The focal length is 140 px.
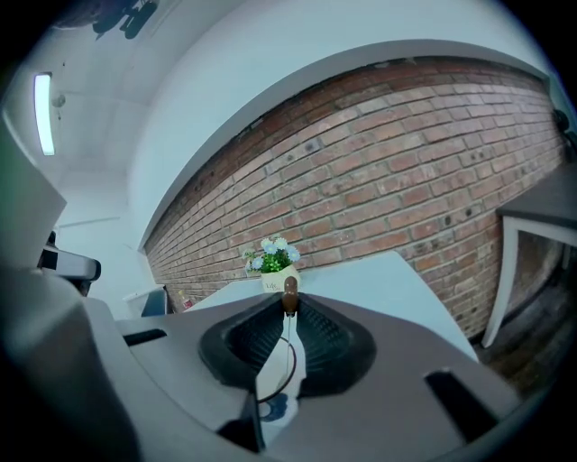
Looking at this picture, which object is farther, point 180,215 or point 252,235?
point 180,215

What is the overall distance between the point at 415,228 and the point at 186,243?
52.46 inches

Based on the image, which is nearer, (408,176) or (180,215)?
(408,176)

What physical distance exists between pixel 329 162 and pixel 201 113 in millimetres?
669

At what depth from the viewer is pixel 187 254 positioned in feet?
3.016

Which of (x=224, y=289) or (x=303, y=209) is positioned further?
(x=224, y=289)

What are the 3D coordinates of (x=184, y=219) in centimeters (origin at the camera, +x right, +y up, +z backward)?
(-78.2, 6.8, -87.0)

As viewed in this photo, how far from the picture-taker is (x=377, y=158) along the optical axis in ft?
1.205

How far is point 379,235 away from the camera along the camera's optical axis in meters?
0.402

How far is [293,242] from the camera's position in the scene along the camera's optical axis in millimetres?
533

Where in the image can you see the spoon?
[288, 295]

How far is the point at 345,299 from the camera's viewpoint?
27.1cm

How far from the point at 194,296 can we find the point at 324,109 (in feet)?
5.153

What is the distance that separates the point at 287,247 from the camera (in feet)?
1.234

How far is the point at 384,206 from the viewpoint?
0.383 metres

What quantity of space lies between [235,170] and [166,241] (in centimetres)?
119.7

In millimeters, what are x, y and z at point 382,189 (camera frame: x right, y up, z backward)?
(301, 125, -378)

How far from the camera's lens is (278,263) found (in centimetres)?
37.5
